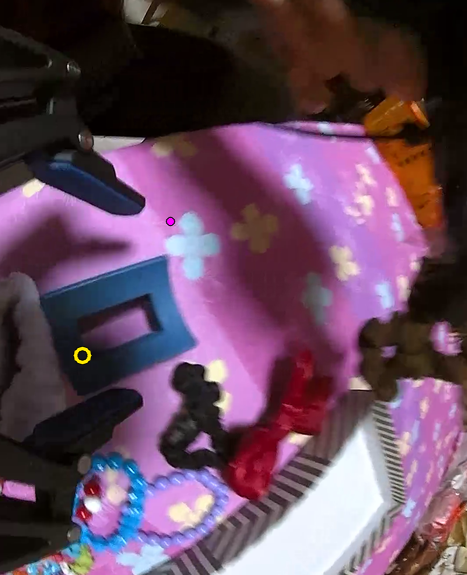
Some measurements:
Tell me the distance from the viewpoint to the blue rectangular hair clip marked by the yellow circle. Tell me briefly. Maybe 11.0 cm.
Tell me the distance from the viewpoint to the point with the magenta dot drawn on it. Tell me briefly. It's 16.4 cm away.
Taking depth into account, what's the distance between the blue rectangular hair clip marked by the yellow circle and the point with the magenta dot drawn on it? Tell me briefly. They're about 9.7 cm apart.
